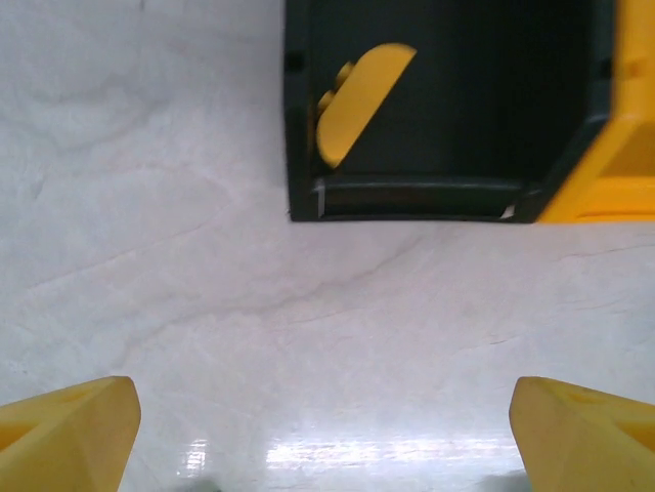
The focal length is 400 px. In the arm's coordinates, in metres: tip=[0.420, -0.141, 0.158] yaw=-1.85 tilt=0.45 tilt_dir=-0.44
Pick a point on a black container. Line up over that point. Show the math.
Black container: pixel (496, 108)
Going straight down, the gripper lands at: (304, 307)
Offset right in the image ≈ 0.102 m
Offset up in the image ≈ 0.107 m
Image right, in the arm's axes = (cos(yaw), sin(yaw)) = (cos(-1.85), sin(-1.85)) = (-0.276, -0.961)
Image up, in the arm's axes = (-sin(yaw), cos(yaw)) = (0.961, -0.276)
Move = offset right · image right + offset up · image up = 0.102 · (-0.276, -0.961) + 0.107 · (0.961, -0.276) = (0.075, -0.128) m
New position = tip + move = (0.420, -0.141) + (0.075, -0.128) = (0.495, -0.269) m
Length of the move = √(0.075² + (-0.128)²) = 0.148 m
Lined up already (within 0.02 m)? 0.148 ≥ 0.02, so no
